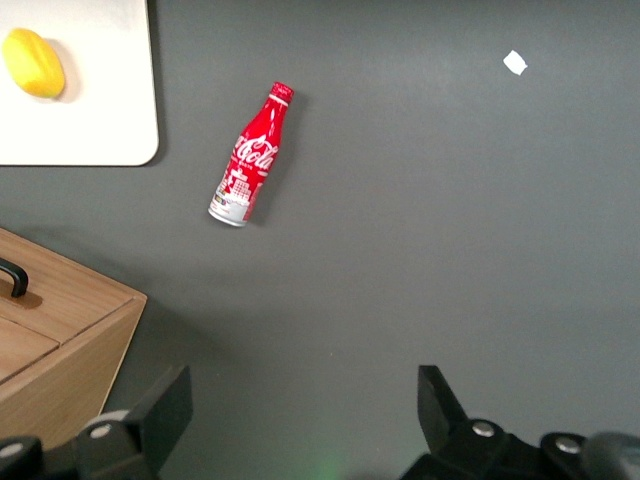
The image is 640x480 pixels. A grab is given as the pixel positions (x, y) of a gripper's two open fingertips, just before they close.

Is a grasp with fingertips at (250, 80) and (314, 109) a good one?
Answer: No

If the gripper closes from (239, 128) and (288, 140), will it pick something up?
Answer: Yes

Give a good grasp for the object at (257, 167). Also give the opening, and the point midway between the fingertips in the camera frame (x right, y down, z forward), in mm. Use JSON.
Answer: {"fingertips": [[231, 143], [281, 166]], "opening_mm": 71, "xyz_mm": [-89, -112, 505]}

